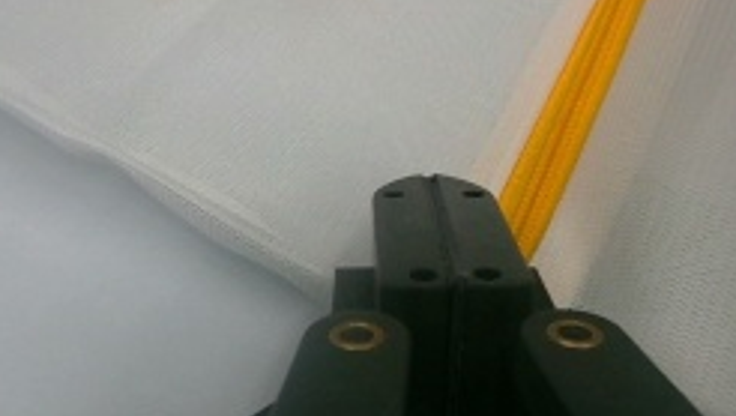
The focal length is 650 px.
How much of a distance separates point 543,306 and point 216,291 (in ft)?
0.19

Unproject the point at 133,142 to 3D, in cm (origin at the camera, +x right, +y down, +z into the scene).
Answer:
(-4.6, -1.3, 13.0)

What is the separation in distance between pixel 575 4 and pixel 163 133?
0.304 feet

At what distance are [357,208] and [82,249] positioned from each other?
0.05 meters

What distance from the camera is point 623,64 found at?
133mm

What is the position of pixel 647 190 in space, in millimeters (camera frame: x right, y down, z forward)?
(48, -3, 110)

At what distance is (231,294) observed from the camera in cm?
11.4

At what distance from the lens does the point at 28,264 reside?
0.390ft

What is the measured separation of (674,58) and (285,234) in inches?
3.45

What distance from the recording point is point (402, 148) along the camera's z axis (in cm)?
11.8

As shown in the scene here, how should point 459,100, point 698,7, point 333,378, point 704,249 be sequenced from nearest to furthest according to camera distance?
point 333,378
point 704,249
point 459,100
point 698,7

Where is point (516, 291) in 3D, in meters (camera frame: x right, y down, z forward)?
(0.018, 0.010, 0.079)

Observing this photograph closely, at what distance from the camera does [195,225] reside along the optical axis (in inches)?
4.76

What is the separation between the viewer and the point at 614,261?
0.337ft

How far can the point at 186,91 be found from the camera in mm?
137

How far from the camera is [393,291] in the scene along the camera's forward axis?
0.08 m

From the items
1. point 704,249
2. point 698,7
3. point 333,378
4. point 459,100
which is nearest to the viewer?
point 333,378

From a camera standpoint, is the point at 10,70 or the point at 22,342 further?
the point at 10,70

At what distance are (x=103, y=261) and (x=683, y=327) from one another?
99 mm

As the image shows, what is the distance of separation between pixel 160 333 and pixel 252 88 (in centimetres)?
5.4

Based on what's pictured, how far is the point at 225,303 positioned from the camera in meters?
0.11

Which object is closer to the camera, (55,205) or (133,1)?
(55,205)
